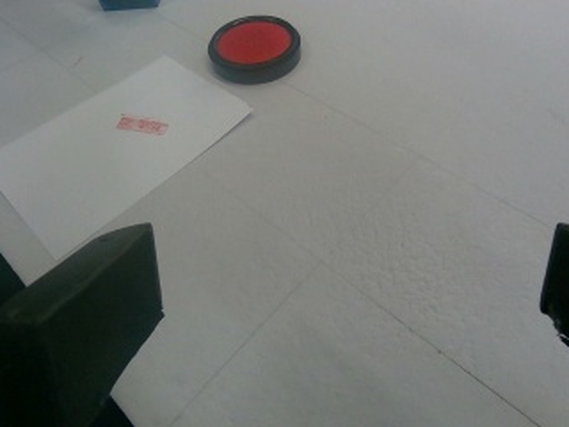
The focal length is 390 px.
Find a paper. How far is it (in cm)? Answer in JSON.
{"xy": [86, 164], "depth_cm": 24.2}
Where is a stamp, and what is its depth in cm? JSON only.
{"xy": [136, 123], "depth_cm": 26.1}
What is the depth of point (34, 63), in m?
0.305
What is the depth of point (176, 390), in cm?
16.7
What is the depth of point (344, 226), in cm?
20.8
